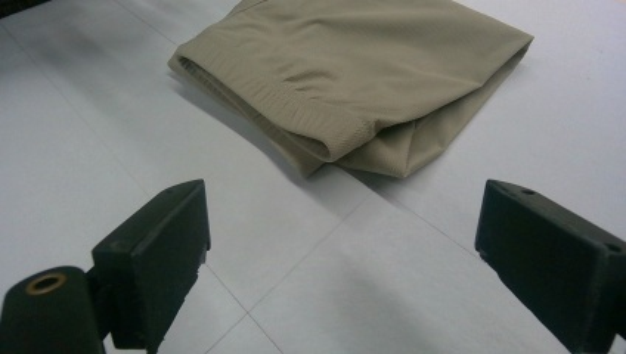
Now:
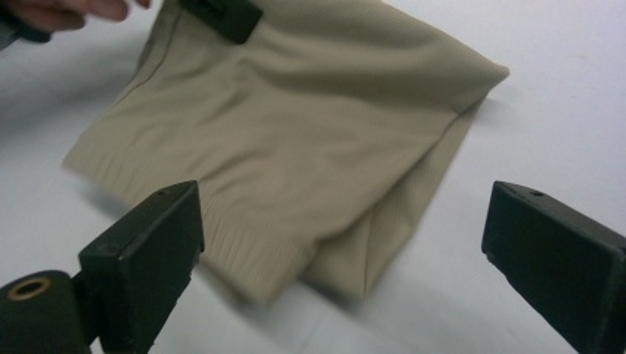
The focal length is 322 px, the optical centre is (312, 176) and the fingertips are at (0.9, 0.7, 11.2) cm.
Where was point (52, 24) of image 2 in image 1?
out of view
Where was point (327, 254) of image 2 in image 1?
[379, 143]
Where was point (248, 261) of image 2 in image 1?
[323, 126]
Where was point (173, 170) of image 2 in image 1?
[265, 69]
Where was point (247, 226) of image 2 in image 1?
[322, 108]
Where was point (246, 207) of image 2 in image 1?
[321, 100]
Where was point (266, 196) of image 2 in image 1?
[336, 97]
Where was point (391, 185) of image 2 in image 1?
[436, 108]
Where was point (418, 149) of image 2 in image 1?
[463, 88]
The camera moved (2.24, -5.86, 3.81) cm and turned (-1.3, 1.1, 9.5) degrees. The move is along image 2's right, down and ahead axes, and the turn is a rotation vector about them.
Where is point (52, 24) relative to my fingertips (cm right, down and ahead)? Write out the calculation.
Same point in image 1: out of view, so can't triangulate
Depth ≈ 18.6 cm
Right of the camera ≈ -15.2 cm
Down from the camera ≈ -8.9 cm
From the fingertips = (right, down, depth) − fingertips = (-15.2, -8.9, 18.6) − (0.9, 0.7, 11.2) = (-16.1, -9.6, 7.4) cm
Would the fingertips close on that exact spot? no
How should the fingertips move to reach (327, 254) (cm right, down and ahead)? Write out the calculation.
Same point in image 1: (379, 143)
Lens distortion: small
Without the rotation = (379, 143) rotated by (1.3, -1.1, -9.5) degrees = (366, 126)
Parallax in y = 126 − 254 = -128 px
Pixels from centre = 126 − 176 = -50 px
Depth = (focal length × move down − pixels from centre × move ahead) ÷ parallax = (322 × (-5.86) − (-50) × 3.81) ÷ (-128) = (-1886.92 − (-190.5)) ÷ (-128) = -1696.42 ÷ (-128) = 13.3 cm
Right of the camera = (x − centre x) × depth ÷ focal length = (327 − 312) × 13.3 ÷ 322 = 0.6 cm
Down from the camera = (y − centre y) × depth ÷ focal length = (254 − 176) × 13.3 ÷ 322 = 3.2 cm
From the fingertips = (right, down, depth) − fingertips = (0.6, 3.2, 13.3) − (0.9, 0.7, 11.2) = (-0.3, 2.5, 2.1) cm
Would the fingertips close on that exact spot? no
